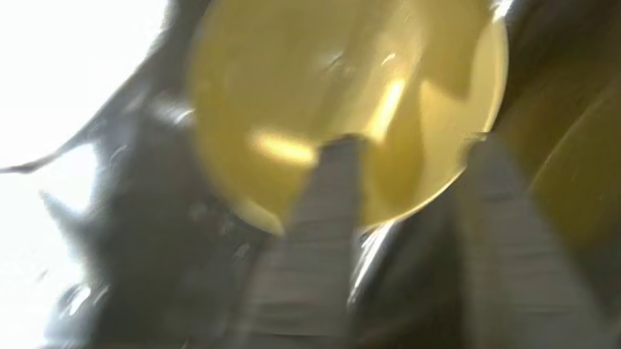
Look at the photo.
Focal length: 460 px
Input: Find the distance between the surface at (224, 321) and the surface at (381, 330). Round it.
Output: 9 centimeters
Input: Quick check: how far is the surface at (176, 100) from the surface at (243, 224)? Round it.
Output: 7 centimeters
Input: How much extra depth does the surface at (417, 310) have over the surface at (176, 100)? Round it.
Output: 4 centimeters
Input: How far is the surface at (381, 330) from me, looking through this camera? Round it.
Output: 27 centimeters
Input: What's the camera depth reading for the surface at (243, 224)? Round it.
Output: 25 centimeters
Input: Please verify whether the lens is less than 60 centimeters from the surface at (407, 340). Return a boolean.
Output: True
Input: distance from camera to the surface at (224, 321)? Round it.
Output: 26 centimeters
